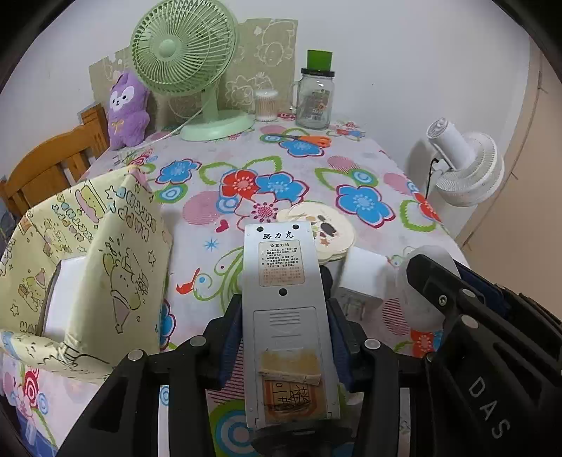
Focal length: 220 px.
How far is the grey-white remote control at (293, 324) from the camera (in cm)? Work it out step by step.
Physical size ~ 4.2 cm
Endpoints: (242, 328), (328, 322)
Apparent size = sqrt((328 - 242)**2 + (328 - 322)**2) = 86 px
Depth = focal length * physical size / apparent size = 220 * 4.2 / 86 = 10.7 cm
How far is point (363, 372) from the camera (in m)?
0.066
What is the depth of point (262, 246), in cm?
12.9
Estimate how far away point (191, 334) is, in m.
0.152
